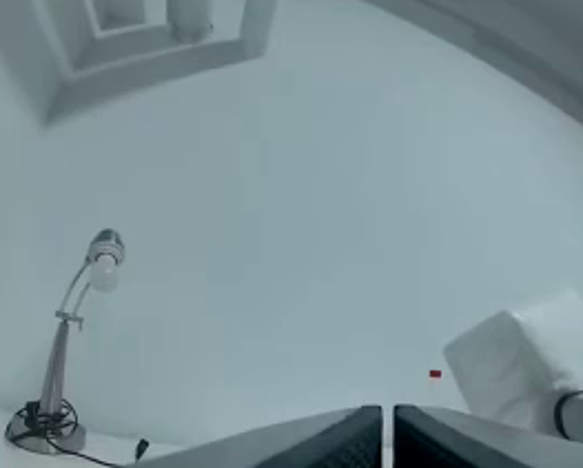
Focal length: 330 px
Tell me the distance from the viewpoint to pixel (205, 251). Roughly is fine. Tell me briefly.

Looks like 86 centimeters.

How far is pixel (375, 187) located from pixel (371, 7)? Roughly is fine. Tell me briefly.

Close to 88 centimeters.

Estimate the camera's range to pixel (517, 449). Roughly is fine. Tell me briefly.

About 6 centimeters.

